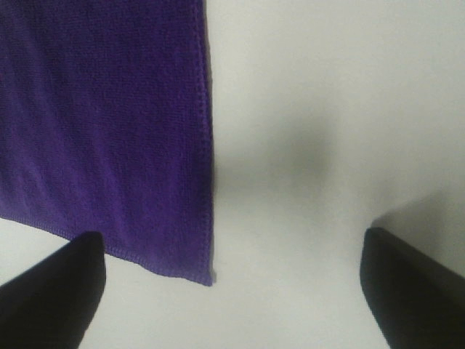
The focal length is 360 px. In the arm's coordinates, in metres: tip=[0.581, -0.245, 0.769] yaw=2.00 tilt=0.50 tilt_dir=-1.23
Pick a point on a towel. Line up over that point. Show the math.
Towel: pixel (105, 127)
Spot straight below the gripper: (257, 231)
Error right in the image ≈ -0.071 m
Error up in the image ≈ 0.032 m
Image right, in the arm's axes = (cos(yaw), sin(yaw)) = (cos(2.00), sin(2.00)) = (-0.416, 0.909)
Image up, in the arm's axes = (-sin(yaw), cos(yaw)) = (-0.909, -0.416)
Move = error right × image right + error up × image up = -0.071 × (-0.416, 0.909) + 0.032 × (-0.909, -0.416) = (0.000, -0.078) m
Goal = tip + move = (0.581, -0.245) + (0.000, -0.078) = (0.581, -0.323) m
Length of the move = √(0.000² + (-0.078)²) = 0.078 m
Lined up already (within 0.02 m)? 0.078 ≥ 0.02, so no
